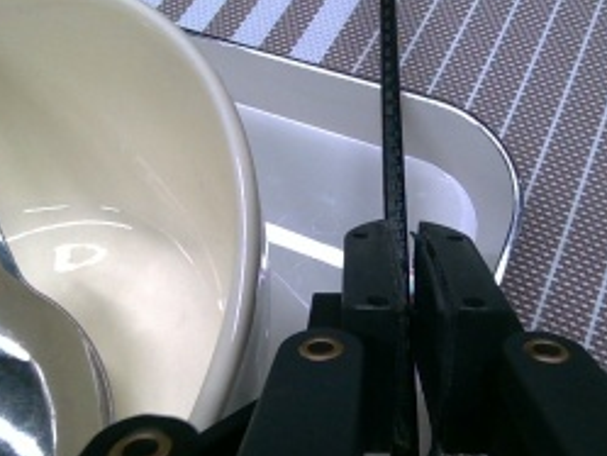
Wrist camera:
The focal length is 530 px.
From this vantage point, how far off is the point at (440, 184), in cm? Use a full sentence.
Measured from the camera, the point at (440, 184) is 14.2 cm away.
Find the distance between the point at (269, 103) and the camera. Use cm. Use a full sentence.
The point at (269, 103) sits 16.3 cm from the camera.
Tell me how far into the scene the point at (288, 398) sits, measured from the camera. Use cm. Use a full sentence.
The point at (288, 398) is at a depth of 6.1 cm.
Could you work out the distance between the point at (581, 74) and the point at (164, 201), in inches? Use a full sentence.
The straight-line distance between the point at (581, 74) and the point at (164, 201) is 5.0 in.
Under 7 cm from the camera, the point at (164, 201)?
no
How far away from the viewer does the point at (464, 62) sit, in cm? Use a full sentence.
The point at (464, 62) sits 16.5 cm from the camera.
